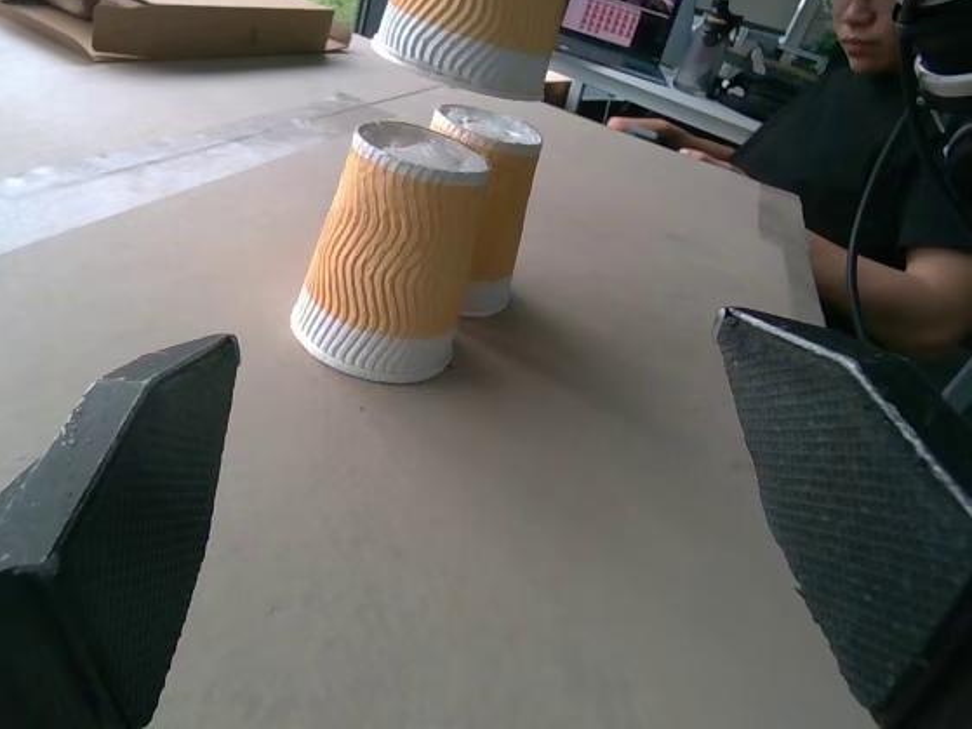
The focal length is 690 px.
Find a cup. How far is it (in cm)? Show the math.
Position in the image: (378, 303)
Endpoints: (357, 376), (438, 134)
Size in pixels = √((438 − 357)² + (376 − 134)²) = 255 px
Real size ≈ 10.4 cm
Distance from the camera = focal length × real size / size in pixels = 690 × 10.4 / 255 = 28.1 cm
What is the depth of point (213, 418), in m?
0.09
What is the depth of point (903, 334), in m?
0.85
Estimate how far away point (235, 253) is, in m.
0.33
